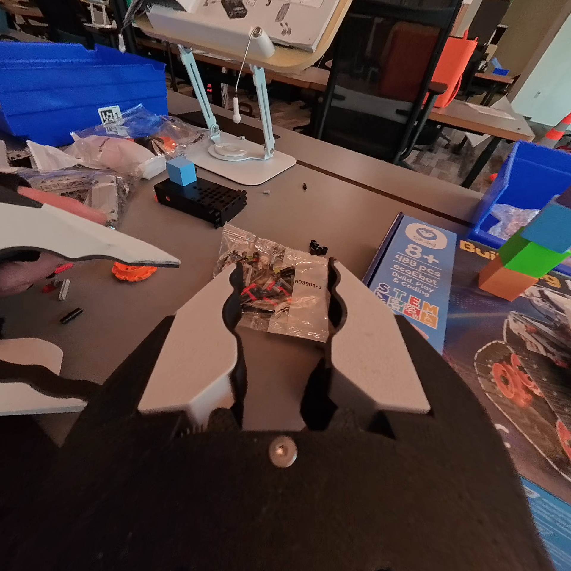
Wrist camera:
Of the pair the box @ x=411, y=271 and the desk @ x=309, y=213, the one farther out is the desk.
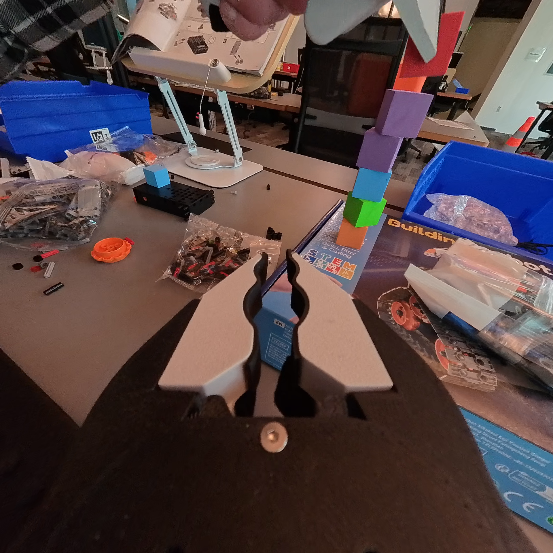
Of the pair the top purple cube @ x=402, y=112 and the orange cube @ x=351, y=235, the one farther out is the orange cube.
